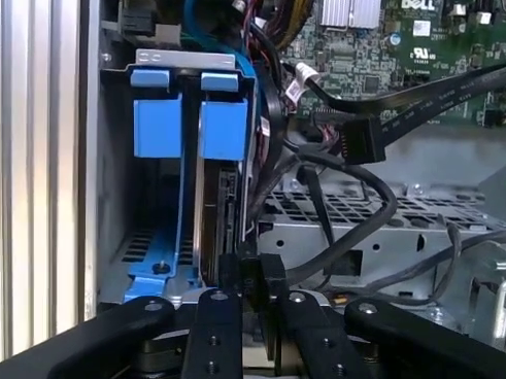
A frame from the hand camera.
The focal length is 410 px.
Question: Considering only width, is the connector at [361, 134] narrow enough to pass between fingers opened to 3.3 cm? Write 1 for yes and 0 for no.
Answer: 1

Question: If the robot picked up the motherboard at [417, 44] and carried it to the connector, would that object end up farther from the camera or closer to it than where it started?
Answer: closer

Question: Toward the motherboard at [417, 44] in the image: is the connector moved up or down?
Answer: up

